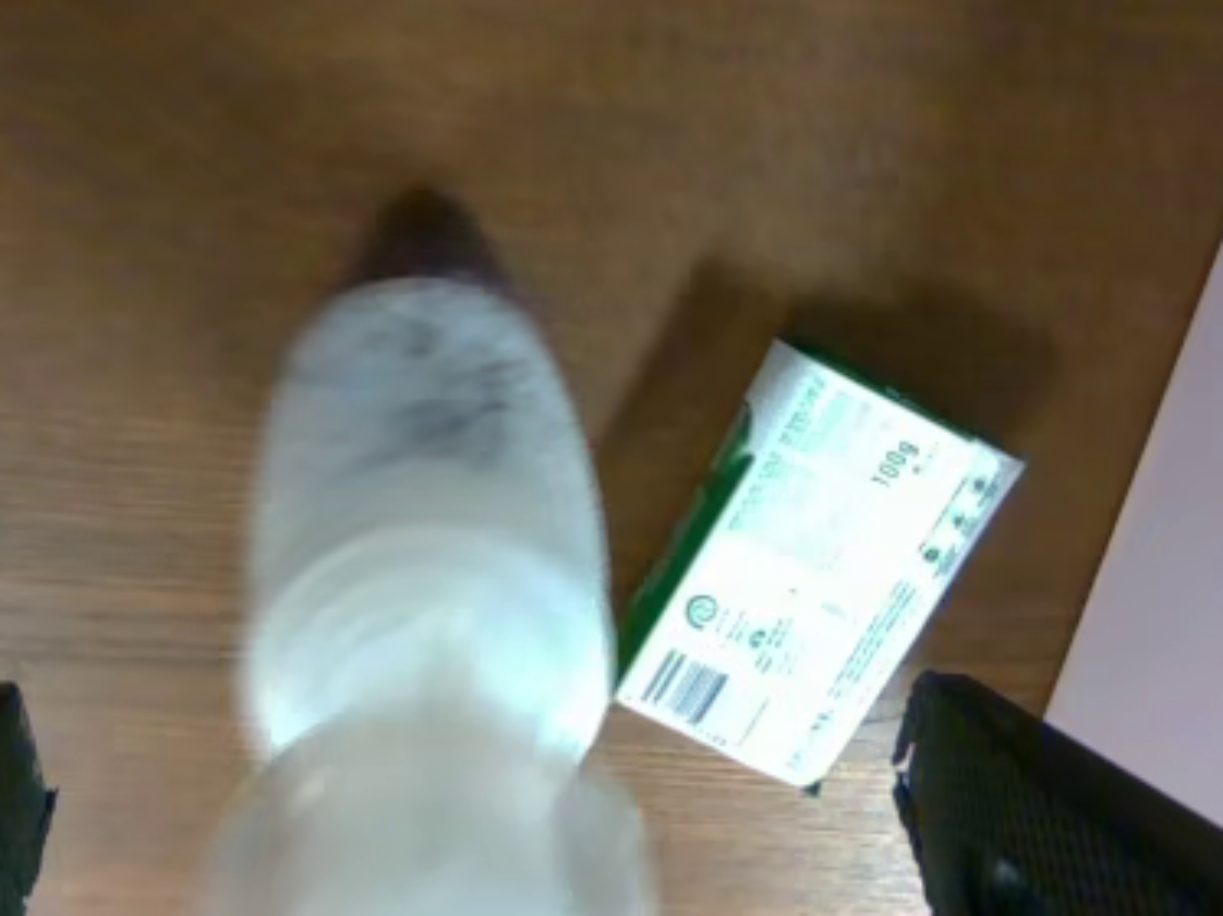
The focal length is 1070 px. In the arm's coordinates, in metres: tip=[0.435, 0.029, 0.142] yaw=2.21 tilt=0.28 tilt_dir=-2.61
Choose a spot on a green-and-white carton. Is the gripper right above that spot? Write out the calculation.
Green-and-white carton: at (848, 502)
Where the gripper would land: (462, 394)
Offset right in the image ~ 0.080 m
Offset up in the image ~ -0.017 m
Image right, in the arm's axes = (cos(yaw), sin(yaw)) = (cos(2.21), sin(2.21)) = (-0.597, 0.803)
Image up, in the arm's axes = (-sin(yaw), cos(yaw)) = (-0.803, -0.597)
Move = offset right * image right + offset up * image up = 0.080 * (-0.597, 0.803) + (-0.017) * (-0.803, -0.597) = (-0.034, 0.074) m
Goal = tip + move = (0.435, 0.029) + (-0.034, 0.074) = (0.401, 0.103) m
Length of the move = sqrt((-0.034)**2 + 0.074**2) = 0.081 m
Lined up (within 0.02 m)? 0.081 >= 0.02, so no
